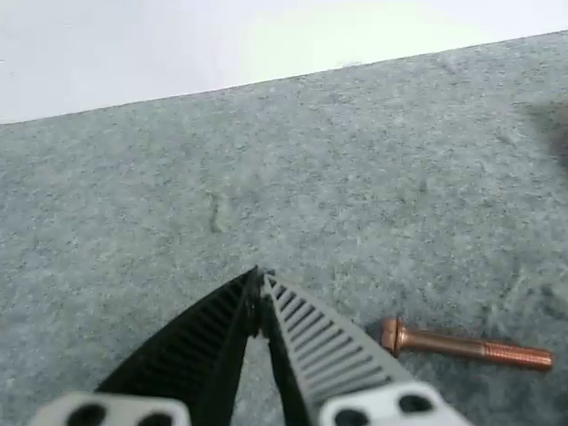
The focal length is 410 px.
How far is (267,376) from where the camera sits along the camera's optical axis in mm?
190

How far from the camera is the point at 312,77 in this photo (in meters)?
0.392

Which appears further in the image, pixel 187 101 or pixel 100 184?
pixel 187 101

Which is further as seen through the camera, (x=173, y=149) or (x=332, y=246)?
(x=173, y=149)

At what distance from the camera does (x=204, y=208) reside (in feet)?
0.913

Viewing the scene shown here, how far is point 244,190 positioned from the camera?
0.286 meters

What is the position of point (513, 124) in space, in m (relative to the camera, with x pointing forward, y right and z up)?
(0.295, 0.163, 0.063)

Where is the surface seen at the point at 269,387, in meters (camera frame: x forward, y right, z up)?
(0.186, -0.007, -0.078)

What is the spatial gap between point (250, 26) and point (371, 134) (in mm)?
149

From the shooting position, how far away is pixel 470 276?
0.690 ft

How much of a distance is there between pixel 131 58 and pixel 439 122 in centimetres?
26.9

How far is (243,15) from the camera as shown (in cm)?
35.6

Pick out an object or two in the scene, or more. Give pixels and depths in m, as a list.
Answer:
- loose copper bolt (466, 344): 0.178 m

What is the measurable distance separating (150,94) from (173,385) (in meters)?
0.365

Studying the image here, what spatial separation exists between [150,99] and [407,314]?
1.046 ft

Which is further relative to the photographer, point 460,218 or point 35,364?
point 460,218

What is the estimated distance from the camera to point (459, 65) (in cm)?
36.6

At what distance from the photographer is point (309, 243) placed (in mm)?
243
